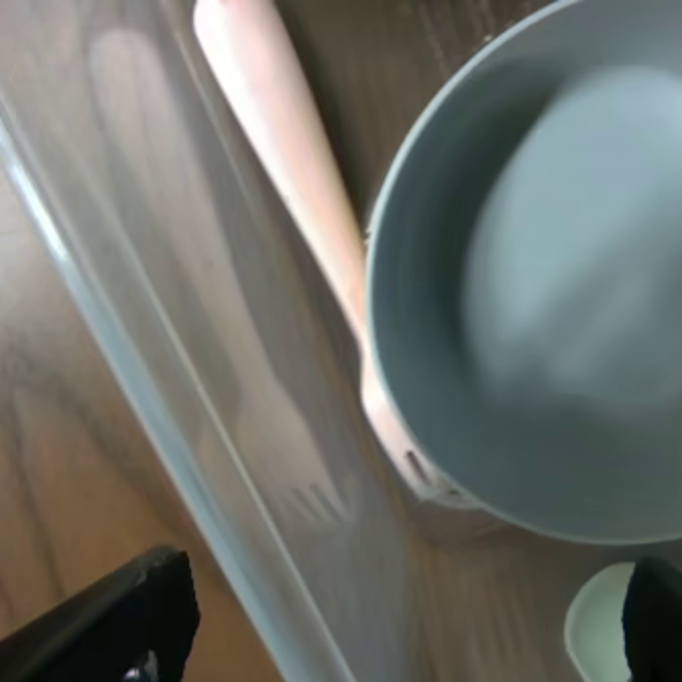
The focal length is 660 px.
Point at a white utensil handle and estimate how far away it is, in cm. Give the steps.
Location: (247, 43)
Edge pixels: (271, 177), (330, 149)
Apparent size = sqrt((330 - 271)^2 + (177 - 149)^2) = 65 px
Physical size: about 1.8 cm
Depth = focal length * physical size / apparent size = 660 * 1.8 / 65 = 18.3 cm
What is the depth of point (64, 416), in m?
0.213
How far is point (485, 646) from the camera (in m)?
0.244
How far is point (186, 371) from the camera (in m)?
0.209
